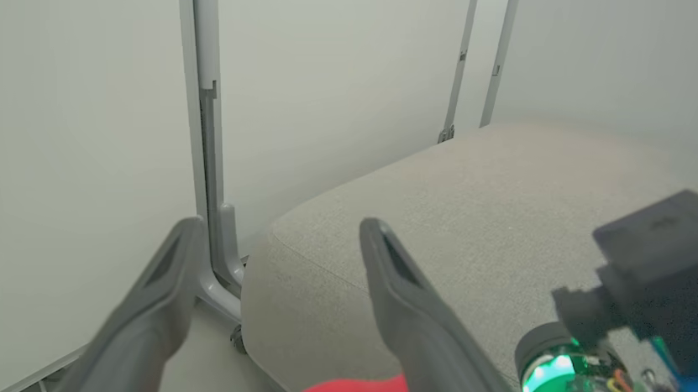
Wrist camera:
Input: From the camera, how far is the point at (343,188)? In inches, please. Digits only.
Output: 28.8
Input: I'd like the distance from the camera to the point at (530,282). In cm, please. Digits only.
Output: 48.3
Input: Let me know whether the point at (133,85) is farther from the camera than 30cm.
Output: Yep.
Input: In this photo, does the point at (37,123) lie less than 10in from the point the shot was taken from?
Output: Nope.
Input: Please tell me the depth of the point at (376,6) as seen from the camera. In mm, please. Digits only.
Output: 1055
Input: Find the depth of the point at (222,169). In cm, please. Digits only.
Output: 82.3
